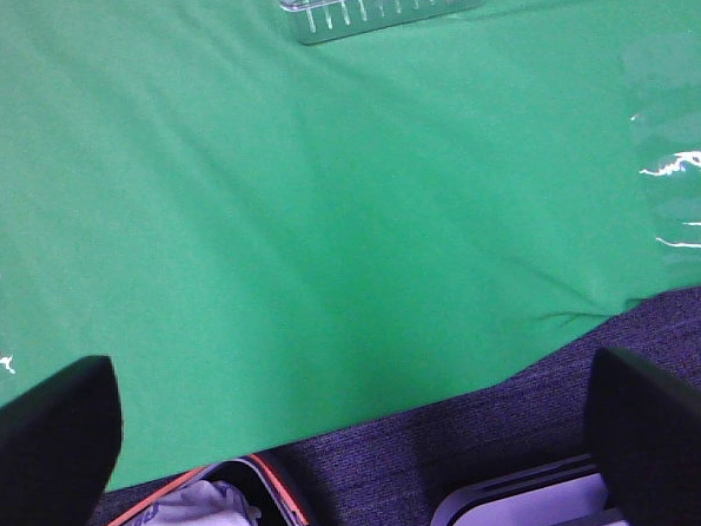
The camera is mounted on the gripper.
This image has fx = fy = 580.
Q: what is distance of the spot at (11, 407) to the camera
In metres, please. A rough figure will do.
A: about 0.10 metres
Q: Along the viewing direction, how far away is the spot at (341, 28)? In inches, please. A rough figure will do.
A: about 14 inches
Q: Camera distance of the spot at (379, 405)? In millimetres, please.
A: about 308 millimetres
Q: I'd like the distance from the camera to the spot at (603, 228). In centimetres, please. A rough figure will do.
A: about 32 centimetres
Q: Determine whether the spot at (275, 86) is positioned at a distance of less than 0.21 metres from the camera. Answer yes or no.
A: no
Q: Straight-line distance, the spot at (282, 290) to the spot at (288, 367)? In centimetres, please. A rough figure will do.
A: about 4 centimetres
